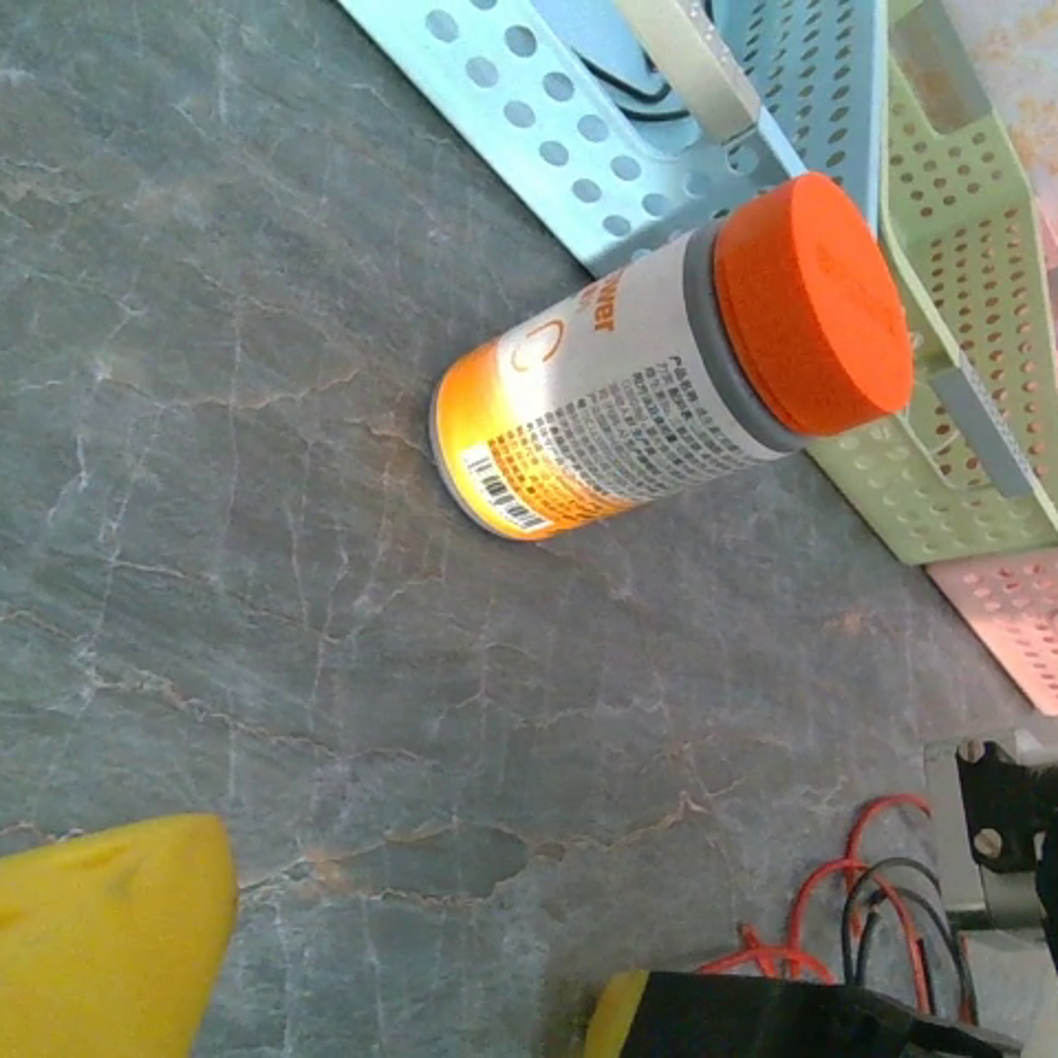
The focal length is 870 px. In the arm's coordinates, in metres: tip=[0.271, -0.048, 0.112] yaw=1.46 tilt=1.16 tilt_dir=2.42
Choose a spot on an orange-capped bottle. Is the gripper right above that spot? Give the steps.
Orange-capped bottle: at (677, 364)
Spot straight below the gripper: (179, 870)
Offset right in the picture ~ 0.043 m
Offset up in the picture ~ 0.092 m
Picture right, in the arm's axes = (cos(yaw), sin(yaw)) = (cos(1.46), sin(1.46)) = (0.111, 0.994)
Picture up, in the arm's axes = (-sin(yaw), cos(yaw)) = (-0.994, 0.111)
Move = offset right * picture right + offset up * picture up = 0.043 * (0.111, 0.994) + 0.092 * (-0.994, 0.111) = (-0.087, 0.053) m
Goal = tip + move = (0.271, -0.048) + (-0.087, 0.053) = (0.184, 0.005) m
Distance to move = sqrt((-0.087)**2 + 0.053**2) = 0.102 m
Lined up (within 0.02 m)? 0.102 >= 0.02, so no
